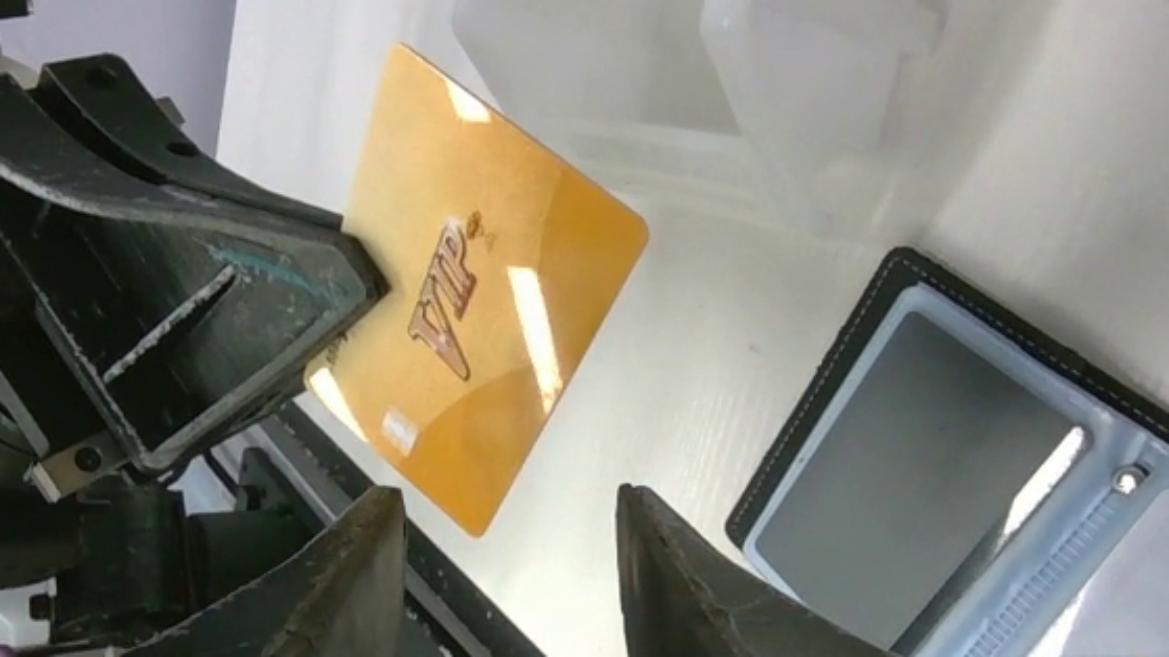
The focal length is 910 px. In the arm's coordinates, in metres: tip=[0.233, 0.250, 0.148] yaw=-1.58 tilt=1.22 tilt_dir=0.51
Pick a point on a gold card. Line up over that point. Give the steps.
Gold card: at (505, 245)
Going straight down, the gripper lands at: (934, 487)
Gap right in the image ~ 0.000 m
Gap up in the image ~ 0.043 m
Image right, in the arm's axes = (cos(yaw), sin(yaw)) = (cos(-1.58), sin(-1.58)) = (-0.009, -1.000)
Image up, in the arm's axes = (-sin(yaw), cos(yaw)) = (1.000, -0.009)
Move = gap right * image right + gap up * image up = 0.000 * (-0.009, -1.000) + 0.043 * (1.000, -0.009) = (0.043, 0.000) m
New position = tip + move = (0.233, 0.250) + (0.043, 0.000) = (0.276, 0.250) m
Distance to move = sqrt(0.043**2 + 0.000**2) = 0.043 m
Already lined up (within 0.02 m)? 0.043 >= 0.02, so no
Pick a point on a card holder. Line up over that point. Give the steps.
Card holder: at (992, 511)
Going straight down, the gripper lands at: (934, 487)
Gap right in the image ~ 0.014 m
Gap up in the image ~ -0.006 m
Image right, in the arm's axes = (cos(yaw), sin(yaw)) = (cos(-1.58), sin(-1.58)) = (-0.009, -1.000)
Image up, in the arm's axes = (-sin(yaw), cos(yaw)) = (1.000, -0.009)
Move = gap right * image right + gap up * image up = 0.014 * (-0.009, -1.000) + (-0.006) * (1.000, -0.009) = (-0.006, -0.014) m
New position = tip + move = (0.233, 0.250) + (-0.006, -0.014) = (0.227, 0.236) m
Distance to move = sqrt((-0.006)**2 + (-0.014)**2) = 0.015 m
Already lined up (within 0.02 m)? 0.015 < 0.02, so yes
